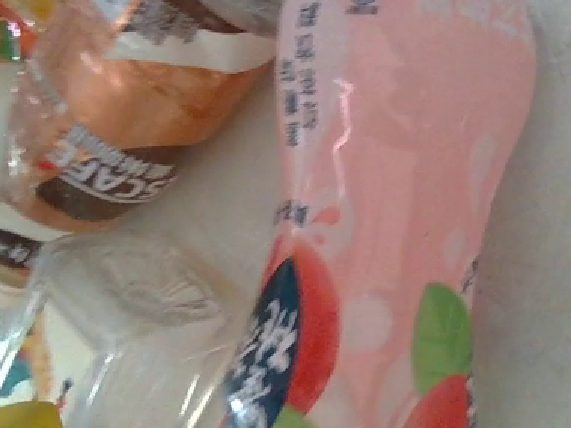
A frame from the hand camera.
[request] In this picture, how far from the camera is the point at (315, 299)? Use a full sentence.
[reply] Along the camera's viewing axis, the point at (315, 299) is 0.13 m out.
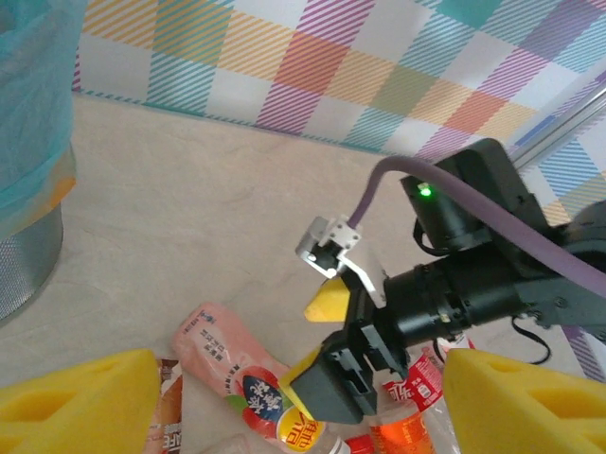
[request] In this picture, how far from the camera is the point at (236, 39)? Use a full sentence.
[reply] Along the camera's viewing axis, the point at (236, 39) is 0.50 m out.
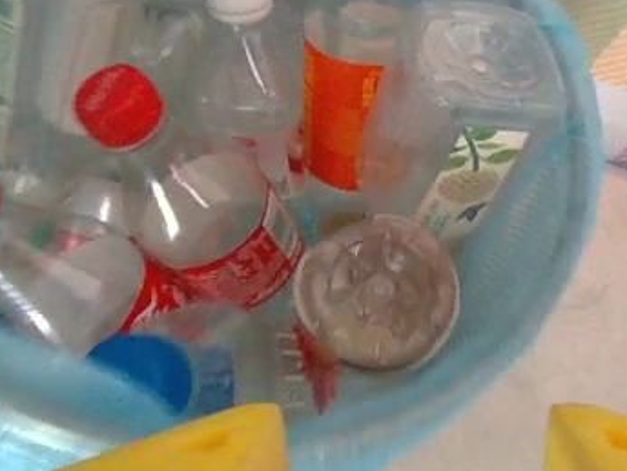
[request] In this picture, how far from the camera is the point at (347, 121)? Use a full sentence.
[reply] Along the camera's viewing axis, the point at (347, 121) is 0.33 m out.
